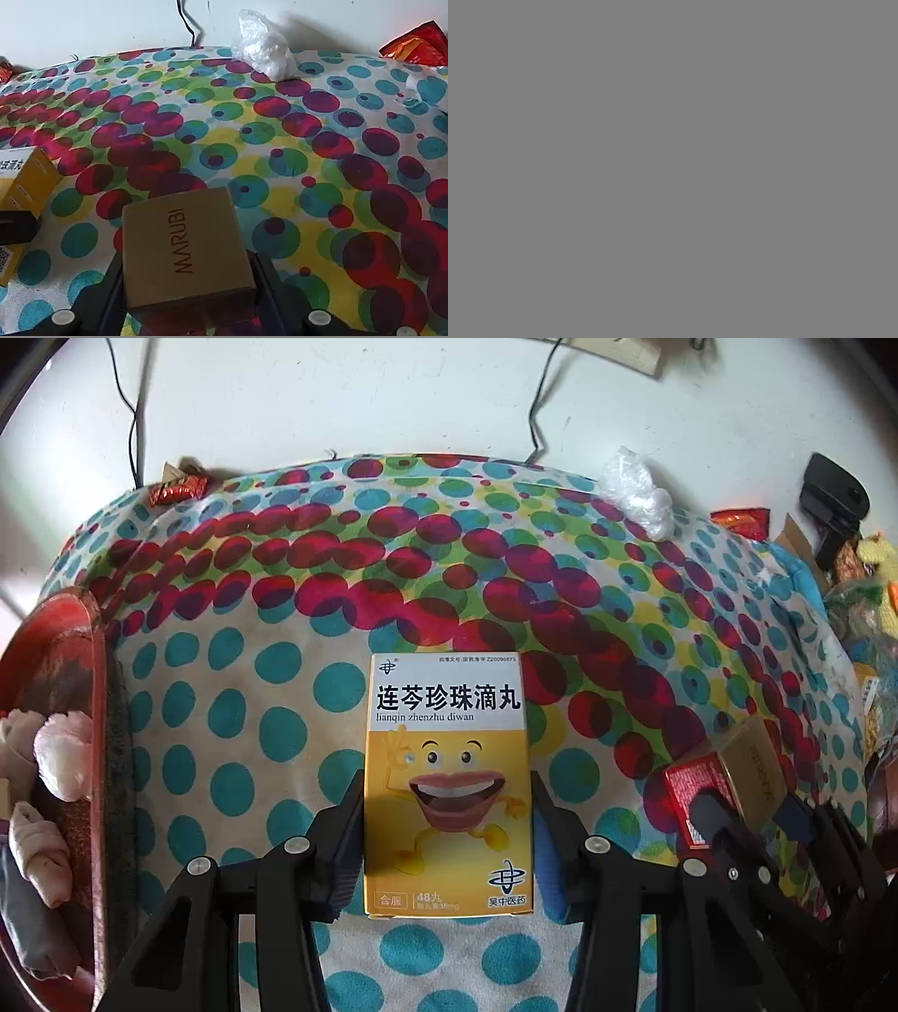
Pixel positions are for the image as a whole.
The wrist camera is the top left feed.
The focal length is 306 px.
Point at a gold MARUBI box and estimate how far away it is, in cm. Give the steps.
Position in the image: (183, 245)
Opposite edges: (123, 274), (245, 249)
Apparent size = √((245 - 123)² + (274 - 249)²) = 125 px
True size ≈ 4.1 cm
Depth = focal length · true size / apparent size = 306 · 4.1 / 125 = 10.0 cm
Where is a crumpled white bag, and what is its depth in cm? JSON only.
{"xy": [263, 43], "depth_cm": 22.7}
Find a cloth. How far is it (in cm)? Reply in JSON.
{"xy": [370, 183], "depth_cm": 15.4}
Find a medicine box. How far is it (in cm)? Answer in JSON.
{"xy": [16, 183], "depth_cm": 15.7}
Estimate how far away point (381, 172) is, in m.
0.158
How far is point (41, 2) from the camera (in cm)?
30.5
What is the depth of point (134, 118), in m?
0.239
